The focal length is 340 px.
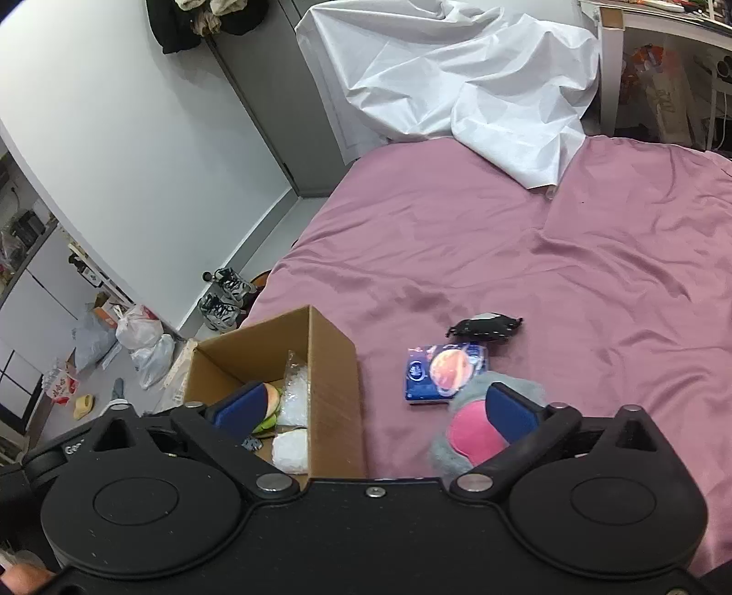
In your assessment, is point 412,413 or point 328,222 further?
point 328,222

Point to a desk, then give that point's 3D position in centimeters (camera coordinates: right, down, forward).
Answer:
(611, 73), at (42.2, -40.8, 39.1)

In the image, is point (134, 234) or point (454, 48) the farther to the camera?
point (134, 234)

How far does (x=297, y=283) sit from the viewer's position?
1.522ft

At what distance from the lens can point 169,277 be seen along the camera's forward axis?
3.863ft

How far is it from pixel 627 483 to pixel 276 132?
164.1 centimetres

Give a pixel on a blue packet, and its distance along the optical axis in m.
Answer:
[442,373], 0.281 m

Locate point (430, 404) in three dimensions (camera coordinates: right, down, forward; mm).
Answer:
(48, 90, 287)

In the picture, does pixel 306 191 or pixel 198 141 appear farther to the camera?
pixel 306 191

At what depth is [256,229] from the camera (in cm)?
148.9

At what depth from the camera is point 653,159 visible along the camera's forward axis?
335 millimetres

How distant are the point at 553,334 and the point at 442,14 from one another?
81.7 cm

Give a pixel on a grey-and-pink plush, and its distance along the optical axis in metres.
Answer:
(467,435), 0.196 metres

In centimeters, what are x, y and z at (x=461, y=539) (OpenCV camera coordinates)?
(1.4, 3.7, 4.3)

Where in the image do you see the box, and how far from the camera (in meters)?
(334,385), 0.266 meters

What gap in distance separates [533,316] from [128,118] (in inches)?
54.57

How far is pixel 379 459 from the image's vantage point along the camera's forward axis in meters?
0.275

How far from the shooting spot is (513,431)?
102mm

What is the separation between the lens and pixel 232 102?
4.064 ft

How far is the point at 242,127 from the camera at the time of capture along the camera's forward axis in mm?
1322

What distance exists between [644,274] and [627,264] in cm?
2.3
